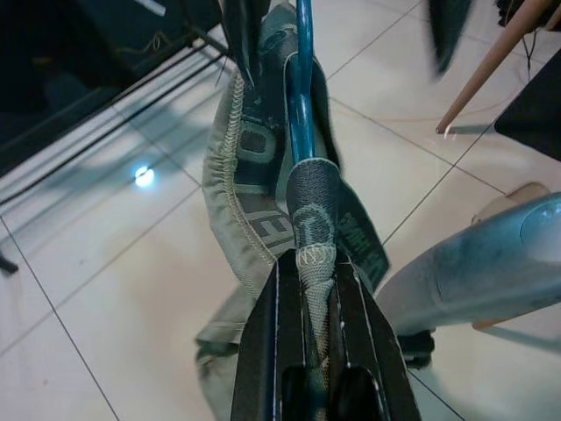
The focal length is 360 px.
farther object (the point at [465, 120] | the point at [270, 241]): The point at [465, 120]
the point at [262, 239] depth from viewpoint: 13.3 cm
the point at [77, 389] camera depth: 83.0 cm
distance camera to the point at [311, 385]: 7.0 cm
